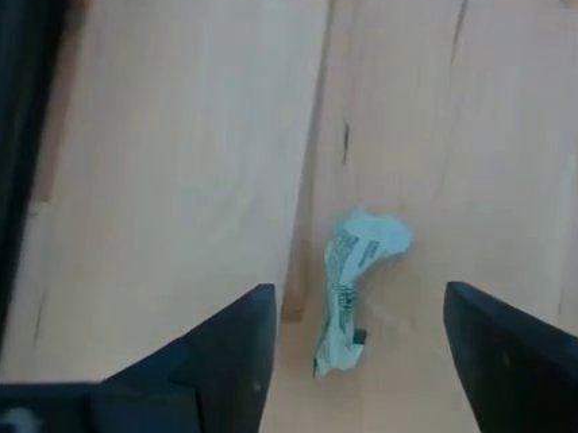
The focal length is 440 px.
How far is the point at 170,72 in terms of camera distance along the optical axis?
15.9cm

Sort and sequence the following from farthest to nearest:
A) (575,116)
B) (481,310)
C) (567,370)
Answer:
(575,116) → (481,310) → (567,370)

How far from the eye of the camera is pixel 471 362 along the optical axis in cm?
8.7

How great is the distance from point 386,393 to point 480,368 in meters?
0.06

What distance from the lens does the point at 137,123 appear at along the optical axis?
0.16m

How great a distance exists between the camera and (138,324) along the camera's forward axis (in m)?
0.15

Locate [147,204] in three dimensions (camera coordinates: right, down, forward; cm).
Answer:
(-4.8, -0.4, 15.5)

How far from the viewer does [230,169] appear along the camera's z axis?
0.15m

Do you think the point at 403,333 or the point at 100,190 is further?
the point at 100,190

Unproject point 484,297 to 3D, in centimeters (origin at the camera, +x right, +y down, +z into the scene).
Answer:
(4.3, 1.8, 9.2)

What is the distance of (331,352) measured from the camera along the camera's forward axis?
13.4cm

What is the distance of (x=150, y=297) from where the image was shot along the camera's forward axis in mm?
152

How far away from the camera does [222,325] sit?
0.08 metres

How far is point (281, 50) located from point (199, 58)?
29 millimetres

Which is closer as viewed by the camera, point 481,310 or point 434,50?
point 481,310

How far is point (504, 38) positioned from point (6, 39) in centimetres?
16.3

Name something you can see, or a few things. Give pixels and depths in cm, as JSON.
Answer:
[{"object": "single crumpled packet", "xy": [350, 292], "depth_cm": 13.3}]

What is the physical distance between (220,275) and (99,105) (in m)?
0.07
